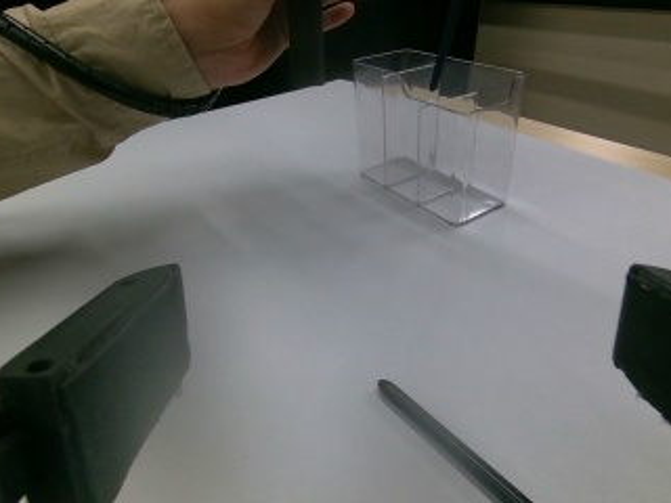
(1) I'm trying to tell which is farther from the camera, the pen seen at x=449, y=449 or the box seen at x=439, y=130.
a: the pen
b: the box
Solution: b
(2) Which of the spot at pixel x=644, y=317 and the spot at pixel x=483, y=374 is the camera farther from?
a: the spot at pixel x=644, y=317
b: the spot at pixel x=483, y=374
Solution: b
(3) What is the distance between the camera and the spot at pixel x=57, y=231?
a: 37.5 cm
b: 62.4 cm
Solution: a
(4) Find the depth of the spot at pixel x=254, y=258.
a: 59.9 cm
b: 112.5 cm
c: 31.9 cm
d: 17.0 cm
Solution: c
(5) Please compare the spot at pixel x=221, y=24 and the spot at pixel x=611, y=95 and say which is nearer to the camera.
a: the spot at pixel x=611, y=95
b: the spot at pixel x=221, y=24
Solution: b
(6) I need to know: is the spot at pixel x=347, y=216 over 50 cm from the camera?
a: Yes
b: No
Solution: b
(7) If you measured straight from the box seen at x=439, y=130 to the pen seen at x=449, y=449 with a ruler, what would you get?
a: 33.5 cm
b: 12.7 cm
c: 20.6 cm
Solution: c
